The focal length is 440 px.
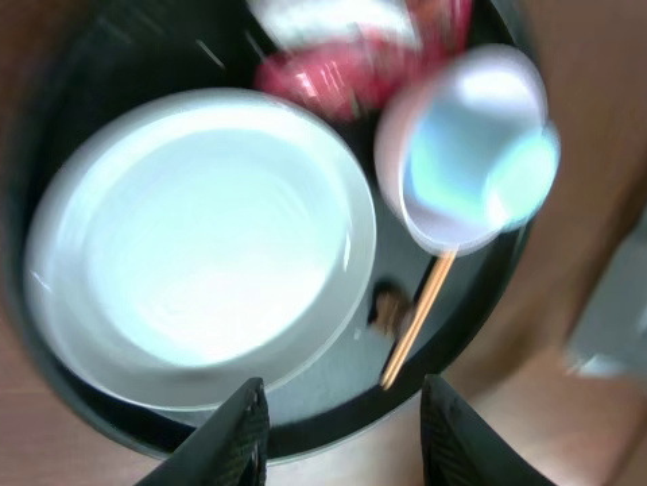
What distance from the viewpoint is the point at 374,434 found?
0.407m

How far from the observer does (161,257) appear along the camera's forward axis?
0.785ft

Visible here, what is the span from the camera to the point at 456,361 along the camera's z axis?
427mm

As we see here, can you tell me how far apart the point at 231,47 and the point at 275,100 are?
3.3cm

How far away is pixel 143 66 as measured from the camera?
206 mm

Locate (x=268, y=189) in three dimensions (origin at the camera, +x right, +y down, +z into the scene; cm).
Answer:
(-3.1, -3.0, 25.2)

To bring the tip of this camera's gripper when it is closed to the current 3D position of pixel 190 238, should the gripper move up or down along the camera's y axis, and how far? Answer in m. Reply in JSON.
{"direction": "up", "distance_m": 0.036}

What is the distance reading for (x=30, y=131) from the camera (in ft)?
0.625

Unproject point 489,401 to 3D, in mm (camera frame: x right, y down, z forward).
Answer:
(191, 182, 491)

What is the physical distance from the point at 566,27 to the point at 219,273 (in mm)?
318

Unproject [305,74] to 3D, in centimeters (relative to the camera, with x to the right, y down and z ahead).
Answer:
(-0.9, -8.6, 22.6)

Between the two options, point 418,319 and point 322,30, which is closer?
point 322,30

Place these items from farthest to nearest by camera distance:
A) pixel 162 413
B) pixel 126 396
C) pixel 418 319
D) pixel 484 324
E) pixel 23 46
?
pixel 484 324 > pixel 418 319 > pixel 162 413 > pixel 126 396 > pixel 23 46

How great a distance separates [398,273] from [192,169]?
0.585ft

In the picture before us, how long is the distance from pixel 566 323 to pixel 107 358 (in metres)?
0.487

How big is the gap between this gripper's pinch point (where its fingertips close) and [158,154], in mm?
165

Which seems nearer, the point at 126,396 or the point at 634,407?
the point at 126,396

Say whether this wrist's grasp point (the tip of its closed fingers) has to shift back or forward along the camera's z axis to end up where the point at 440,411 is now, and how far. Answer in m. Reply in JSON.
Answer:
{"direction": "back", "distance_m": 0.020}

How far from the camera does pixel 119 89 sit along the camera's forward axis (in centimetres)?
20.5

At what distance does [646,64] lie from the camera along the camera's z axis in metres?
0.393

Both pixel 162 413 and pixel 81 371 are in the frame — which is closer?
pixel 81 371

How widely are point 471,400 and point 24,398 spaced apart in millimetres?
404

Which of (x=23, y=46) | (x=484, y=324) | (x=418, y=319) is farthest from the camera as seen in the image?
(x=484, y=324)

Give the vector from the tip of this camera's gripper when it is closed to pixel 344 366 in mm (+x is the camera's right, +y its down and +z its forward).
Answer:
(13, 65, 255)

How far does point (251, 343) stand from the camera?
29.3 cm

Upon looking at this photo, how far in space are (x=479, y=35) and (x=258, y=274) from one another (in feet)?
0.698

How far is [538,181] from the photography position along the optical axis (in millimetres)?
233
